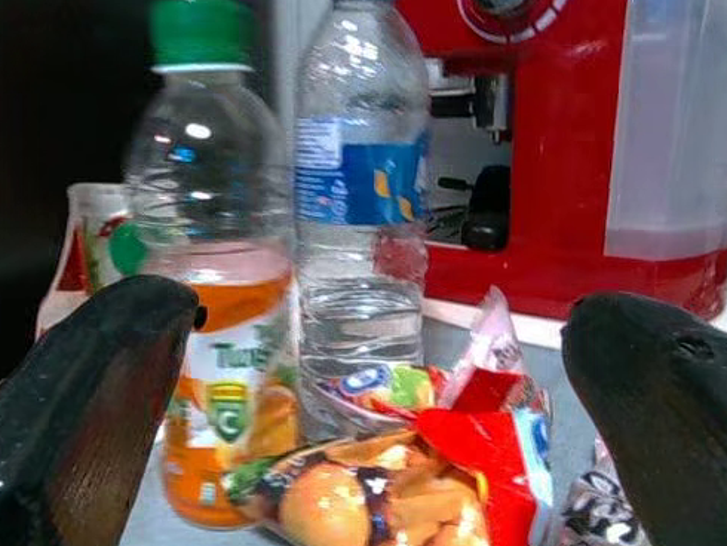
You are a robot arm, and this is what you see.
the spot at pixel column 204, row 103 depth value - 19.5 cm
the spot at pixel column 601, row 324 depth - 9.1 cm
the spot at pixel column 347, row 147 or the spot at pixel column 625, row 181 nearer camera - the spot at pixel column 347, row 147
camera depth of the spot at pixel column 181, row 132 - 19.3 cm
